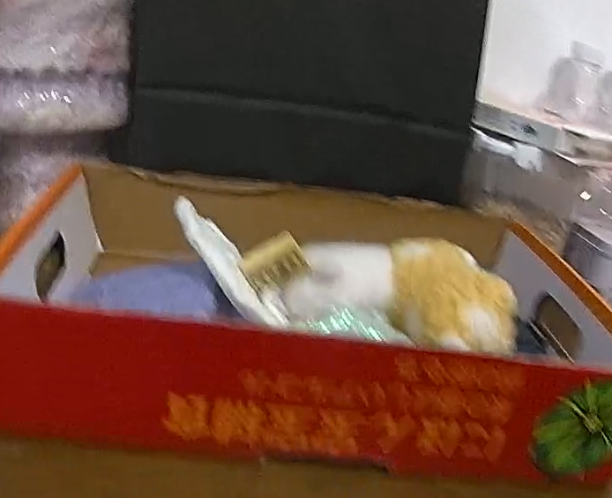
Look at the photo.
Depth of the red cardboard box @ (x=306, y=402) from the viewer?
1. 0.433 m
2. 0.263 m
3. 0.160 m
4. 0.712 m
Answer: 2
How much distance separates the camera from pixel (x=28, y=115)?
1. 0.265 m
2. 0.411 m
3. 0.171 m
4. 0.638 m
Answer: 2
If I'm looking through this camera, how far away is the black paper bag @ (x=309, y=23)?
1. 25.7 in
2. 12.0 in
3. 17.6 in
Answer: 3
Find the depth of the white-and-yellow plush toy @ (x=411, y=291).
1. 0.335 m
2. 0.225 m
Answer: 1
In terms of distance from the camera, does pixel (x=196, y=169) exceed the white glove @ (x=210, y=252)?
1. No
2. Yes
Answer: 2
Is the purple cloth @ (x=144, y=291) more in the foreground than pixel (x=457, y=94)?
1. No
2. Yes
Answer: 2
